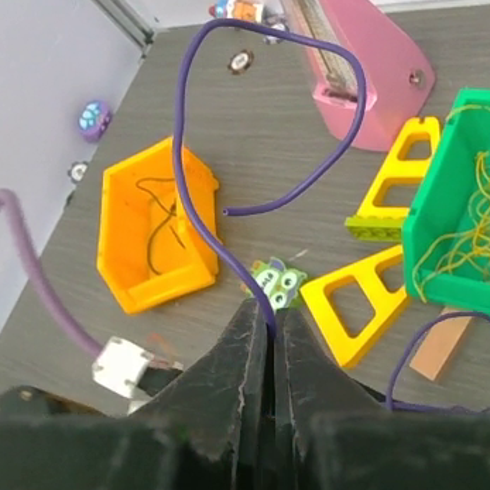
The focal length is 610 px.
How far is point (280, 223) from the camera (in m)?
0.677
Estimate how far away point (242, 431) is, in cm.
7.5
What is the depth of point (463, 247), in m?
0.534
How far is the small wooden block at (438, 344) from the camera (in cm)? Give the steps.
Actual size ≈ 5.4 cm
Endpoints: (422, 375), (453, 319)
Size in the image = √((453 − 422)² + (375 − 319)²) = 64 px
Distance = focal length × actual size ÷ size in the image = 610 × 5.4 ÷ 64 = 51.5 cm
